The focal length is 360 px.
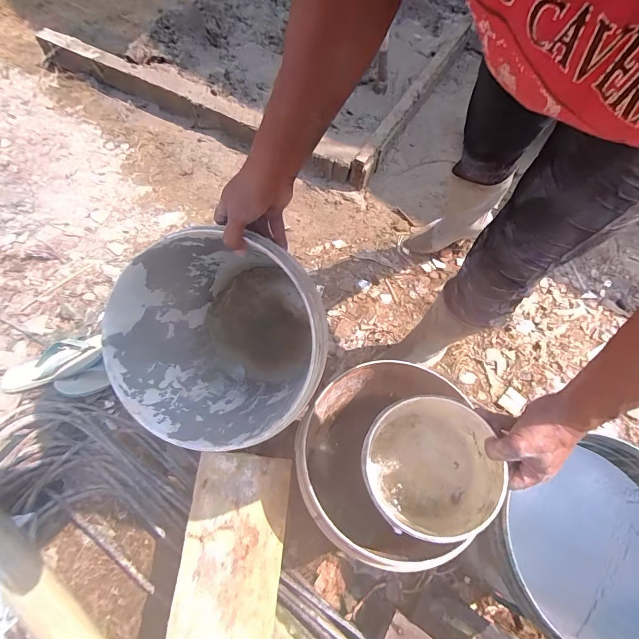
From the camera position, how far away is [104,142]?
1.437 m

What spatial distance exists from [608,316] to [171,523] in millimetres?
1362

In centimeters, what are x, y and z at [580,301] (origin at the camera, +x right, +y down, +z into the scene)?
(85.2, -5.9, 117.5)

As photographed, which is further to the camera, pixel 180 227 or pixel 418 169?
pixel 418 169

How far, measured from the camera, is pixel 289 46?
37.7 cm

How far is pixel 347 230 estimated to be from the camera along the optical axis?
127.8 cm

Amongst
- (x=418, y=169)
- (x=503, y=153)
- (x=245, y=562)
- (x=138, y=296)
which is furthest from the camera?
(x=418, y=169)

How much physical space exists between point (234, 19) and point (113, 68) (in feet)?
1.995

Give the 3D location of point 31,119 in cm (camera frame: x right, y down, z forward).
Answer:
(-118.4, -82.3, 148.0)

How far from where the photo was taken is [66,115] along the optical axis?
1513 millimetres

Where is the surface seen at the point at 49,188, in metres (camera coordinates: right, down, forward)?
(-0.975, -0.472, 1.299)

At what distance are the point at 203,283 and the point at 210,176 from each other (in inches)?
33.00

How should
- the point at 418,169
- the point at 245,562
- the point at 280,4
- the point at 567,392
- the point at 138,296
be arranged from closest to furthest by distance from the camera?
the point at 567,392 < the point at 138,296 < the point at 245,562 < the point at 418,169 < the point at 280,4

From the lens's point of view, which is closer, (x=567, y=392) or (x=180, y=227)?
(x=567, y=392)

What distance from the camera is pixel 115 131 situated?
1470 mm

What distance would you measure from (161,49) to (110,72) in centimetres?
26.1

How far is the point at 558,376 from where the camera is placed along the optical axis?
1.047 metres

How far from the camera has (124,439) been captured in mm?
848

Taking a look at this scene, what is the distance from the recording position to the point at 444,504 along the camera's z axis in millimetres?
587

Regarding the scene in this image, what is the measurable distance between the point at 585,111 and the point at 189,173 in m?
1.378

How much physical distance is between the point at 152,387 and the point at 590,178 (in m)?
0.672

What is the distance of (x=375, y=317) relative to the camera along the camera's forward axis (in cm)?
111.0

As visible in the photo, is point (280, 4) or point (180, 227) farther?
point (280, 4)
